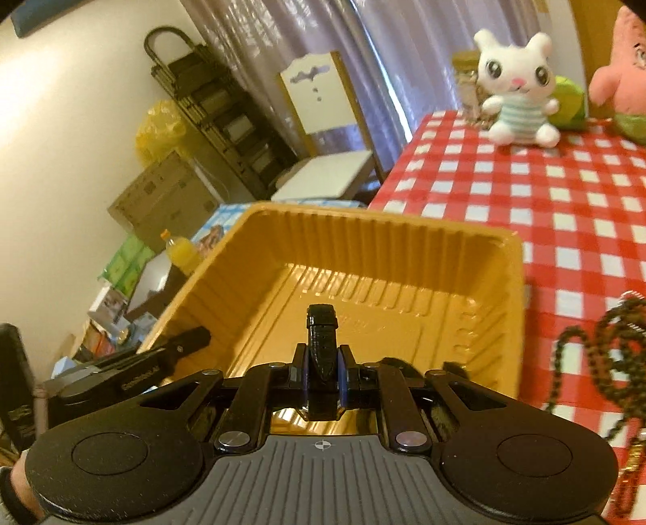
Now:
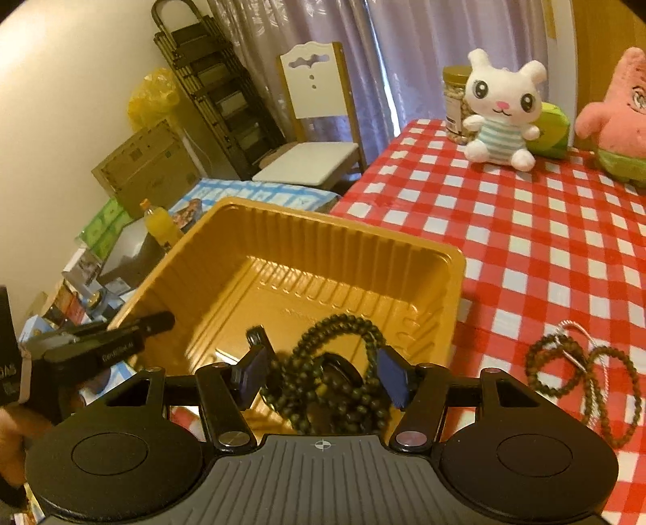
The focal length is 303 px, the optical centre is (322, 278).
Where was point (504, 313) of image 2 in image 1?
[564, 293]
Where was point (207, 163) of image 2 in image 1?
[222, 190]
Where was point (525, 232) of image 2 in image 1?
[566, 208]
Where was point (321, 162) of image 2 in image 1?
[337, 173]
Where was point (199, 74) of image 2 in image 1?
[201, 103]
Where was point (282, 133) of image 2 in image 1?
[294, 151]
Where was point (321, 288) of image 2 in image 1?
[369, 290]
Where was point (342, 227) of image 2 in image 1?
[386, 221]
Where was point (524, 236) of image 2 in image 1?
[566, 211]
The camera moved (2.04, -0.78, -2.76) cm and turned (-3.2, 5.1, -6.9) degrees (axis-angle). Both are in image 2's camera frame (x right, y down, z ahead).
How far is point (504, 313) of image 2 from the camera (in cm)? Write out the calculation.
Match in image 1: (564, 293)
Lens distortion: too large to triangulate
Estimated depth ≈ 25.5 cm
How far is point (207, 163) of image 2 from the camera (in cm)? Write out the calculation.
Match in image 1: (222, 190)
Lens distortion: too large to triangulate
Estimated depth ≈ 169.7 cm
